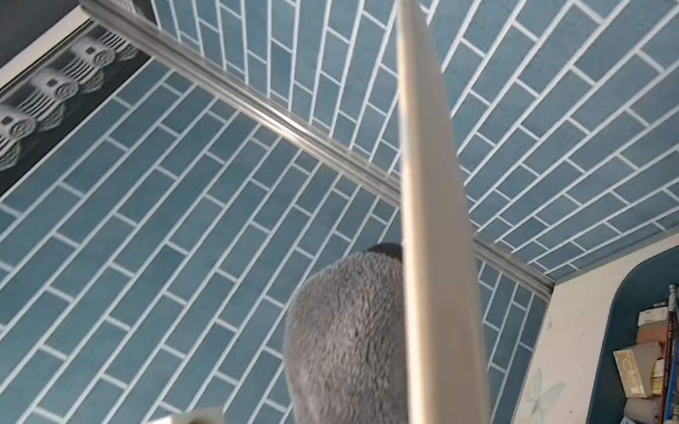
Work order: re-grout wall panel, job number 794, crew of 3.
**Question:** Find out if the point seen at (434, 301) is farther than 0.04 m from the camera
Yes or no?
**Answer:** Yes

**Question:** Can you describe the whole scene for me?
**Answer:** The camera looks at a tilted angle toward surfaces covered in a blue brick pattern with white lines, divided by a shiny metallic strip. A fuzzy grey object sits partly behind a long, pale, blurry edge that crosses the foreground. A dark border with a white design shows at the upper left, and a recess with assorted items is at the lower right.

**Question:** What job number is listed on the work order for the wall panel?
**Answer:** The job number listed is 794.

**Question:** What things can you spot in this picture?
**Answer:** I can see blue brick-patterned walls, a metallic trim strip, a fuzzy grey object, a long pale edge in front, a dark patterned border and a recess holding assorted small items.

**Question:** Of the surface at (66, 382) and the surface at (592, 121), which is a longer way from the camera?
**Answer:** surface at (66, 382)

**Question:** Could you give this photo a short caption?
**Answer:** Tilted view of a blue brick-patterned corner

